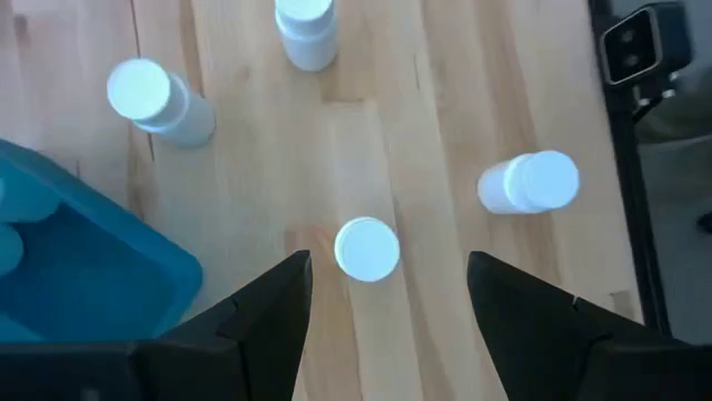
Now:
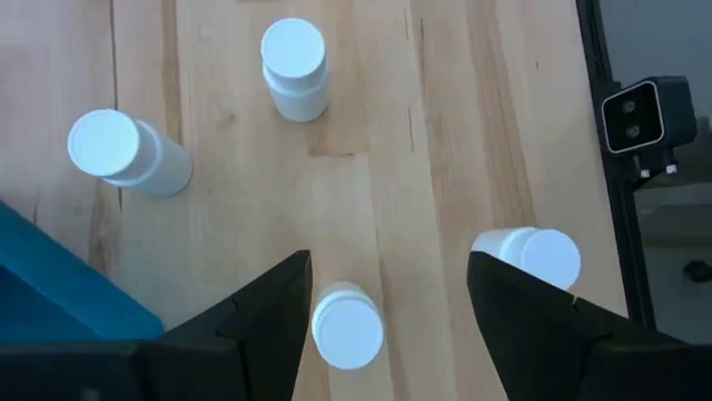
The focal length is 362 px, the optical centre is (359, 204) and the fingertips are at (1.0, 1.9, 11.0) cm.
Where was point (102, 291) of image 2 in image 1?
[145, 235]
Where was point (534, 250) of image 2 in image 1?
[534, 169]
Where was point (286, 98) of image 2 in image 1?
[298, 44]
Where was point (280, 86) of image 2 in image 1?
[293, 31]
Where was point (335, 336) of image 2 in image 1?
[356, 253]
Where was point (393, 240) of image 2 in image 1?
[404, 179]
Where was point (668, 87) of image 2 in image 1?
[662, 12]
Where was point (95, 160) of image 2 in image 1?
[131, 105]
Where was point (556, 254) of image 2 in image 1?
[555, 172]
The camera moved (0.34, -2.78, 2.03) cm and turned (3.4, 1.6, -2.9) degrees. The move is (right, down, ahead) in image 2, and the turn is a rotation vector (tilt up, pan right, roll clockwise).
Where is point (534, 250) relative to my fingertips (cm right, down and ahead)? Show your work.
In image 1: (534, 169)
Lens distortion: small
With the camera's turn undone = (534, 169) rotated by (-3.4, -1.6, 2.9) degrees = (522, 199)
Shift in y = 199 - 250 = -51 px
Pixels from centre = 199 - 204 = -5 px
Depth = (focal length * move down - pixels from centre * move ahead) / shift = (362 * (-2.78) - (-5) * 2.03) / (-51) = (-1006.36 - (-10.15)) / (-51) = -996.21 / (-51) = 19.5 cm
Right of the camera = (x - centre x) * depth / focal length = (534 - 359) * 19.5 / 362 = 9.4 cm
Down from the camera = (y - centre y) * depth / focal length = (250 - 204) * 19.5 / 362 = 2.5 cm
Offset = (right, down, depth) - fingertips = (9.4, 2.5, 19.5) - (1.0, 1.9, 11.0) = (8.4, 0.6, 8.5) cm
Between the fingers? no
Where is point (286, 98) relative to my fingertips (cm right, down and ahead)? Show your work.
In image 1: (298, 44)
Lens distortion: small
With the camera's turn undone = (298, 44) rotated by (-3.4, -1.6, 2.9) degrees = (297, 65)
Shift in y = 65 - 98 = -33 px
Pixels from centre = 65 - 204 = -139 px
Depth = (focal length * move down - pixels from centre * move ahead) / shift = (362 * (-2.78) - (-139) * 2.03) / (-33) = (-1006.36 - (-282.17)) / (-33) = -724.19 / (-33) = 21.9 cm
Right of the camera = (x - centre x) * depth / focal length = (286 - 359) * 21.9 / 362 = -4.4 cm
Down from the camera = (y - centre y) * depth / focal length = (98 - 204) * 21.9 / 362 = -6.4 cm
Offset = (right, down, depth) - fingertips = (-4.4, -6.4, 21.9) - (1.0, 1.9, 11.0) = (-5.4, -8.3, 10.9) cm
Between the fingers? no
